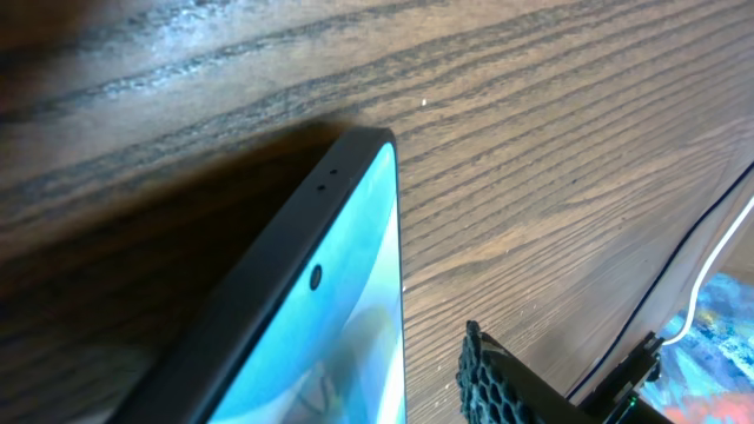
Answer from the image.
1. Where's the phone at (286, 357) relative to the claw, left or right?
Left
